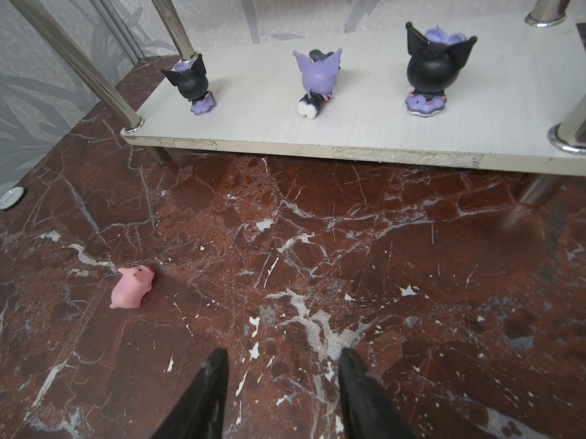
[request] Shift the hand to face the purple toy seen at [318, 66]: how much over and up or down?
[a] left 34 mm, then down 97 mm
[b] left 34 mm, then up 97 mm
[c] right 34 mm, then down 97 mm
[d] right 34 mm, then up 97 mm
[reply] [d]
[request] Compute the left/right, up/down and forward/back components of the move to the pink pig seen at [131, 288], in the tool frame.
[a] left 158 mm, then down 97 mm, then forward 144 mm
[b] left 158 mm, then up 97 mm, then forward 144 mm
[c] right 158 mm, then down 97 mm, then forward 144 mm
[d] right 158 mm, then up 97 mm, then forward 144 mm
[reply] [a]
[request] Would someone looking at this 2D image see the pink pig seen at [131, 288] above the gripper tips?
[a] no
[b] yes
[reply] [b]
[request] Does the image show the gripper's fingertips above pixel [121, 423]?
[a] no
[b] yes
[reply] [b]
